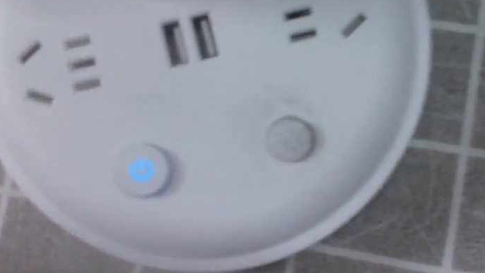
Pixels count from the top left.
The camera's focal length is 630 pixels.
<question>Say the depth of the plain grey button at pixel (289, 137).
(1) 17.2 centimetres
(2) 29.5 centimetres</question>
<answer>1</answer>
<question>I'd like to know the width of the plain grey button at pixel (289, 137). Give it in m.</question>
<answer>0.013 metres</answer>
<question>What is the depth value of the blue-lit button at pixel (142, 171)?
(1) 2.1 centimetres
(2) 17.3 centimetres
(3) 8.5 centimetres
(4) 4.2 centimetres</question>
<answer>2</answer>
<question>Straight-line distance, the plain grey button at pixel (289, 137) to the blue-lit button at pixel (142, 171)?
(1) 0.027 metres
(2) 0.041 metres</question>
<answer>2</answer>
